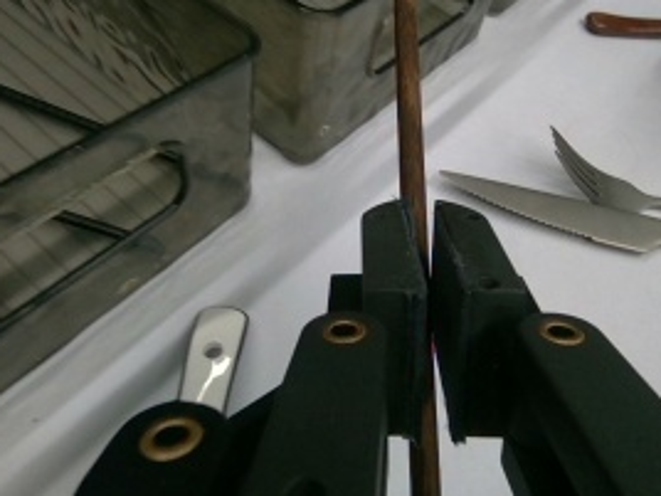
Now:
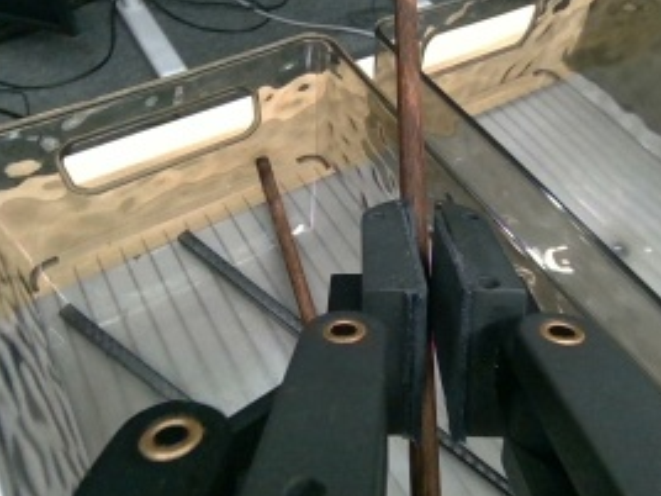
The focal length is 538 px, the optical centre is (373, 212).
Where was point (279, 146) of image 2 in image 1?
out of view
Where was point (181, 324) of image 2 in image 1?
out of view
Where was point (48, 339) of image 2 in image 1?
out of view
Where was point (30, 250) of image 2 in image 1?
out of view
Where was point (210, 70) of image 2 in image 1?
out of view
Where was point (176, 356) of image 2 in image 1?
out of view
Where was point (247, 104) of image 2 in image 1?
out of view
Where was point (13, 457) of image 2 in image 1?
out of view
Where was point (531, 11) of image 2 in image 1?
out of view
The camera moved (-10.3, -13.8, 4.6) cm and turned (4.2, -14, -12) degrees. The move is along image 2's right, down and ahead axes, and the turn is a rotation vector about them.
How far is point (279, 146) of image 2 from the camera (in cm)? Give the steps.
Same point in image 1: out of view, so can't triangulate
Depth by eye ≈ 26.7 cm
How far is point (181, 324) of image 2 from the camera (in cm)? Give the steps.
Same point in image 1: out of view, so can't triangulate
Depth by eye ≈ 22.4 cm
